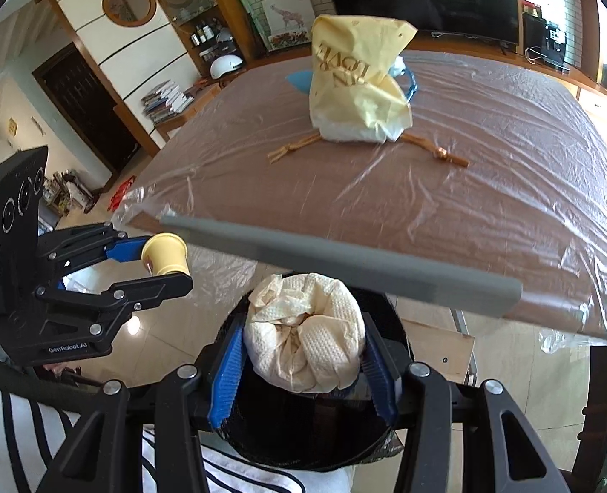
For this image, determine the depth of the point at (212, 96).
~65.0 inches
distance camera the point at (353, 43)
~6.6 inches
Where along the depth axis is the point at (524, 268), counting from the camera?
~5.0 inches
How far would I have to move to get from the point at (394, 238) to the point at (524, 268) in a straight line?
~3.7 inches
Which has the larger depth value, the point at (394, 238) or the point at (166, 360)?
The point at (166, 360)
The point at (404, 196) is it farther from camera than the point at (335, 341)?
Yes
